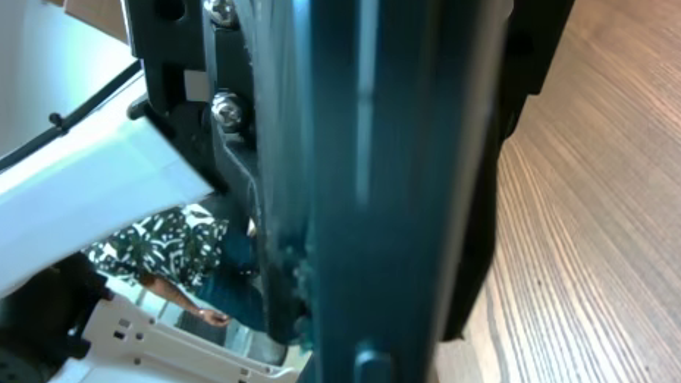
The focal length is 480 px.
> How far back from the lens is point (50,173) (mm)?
Point (50,173) sits about 225 millimeters away.
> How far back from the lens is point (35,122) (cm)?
About 300.5 centimeters from the camera.
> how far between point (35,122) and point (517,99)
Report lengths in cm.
roughly 347.8 centimeters
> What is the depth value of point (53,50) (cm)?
Maybe 282.2 centimeters.
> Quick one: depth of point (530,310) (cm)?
It's roughly 43.6 centimeters from the lens.
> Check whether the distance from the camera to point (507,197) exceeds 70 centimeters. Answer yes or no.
no
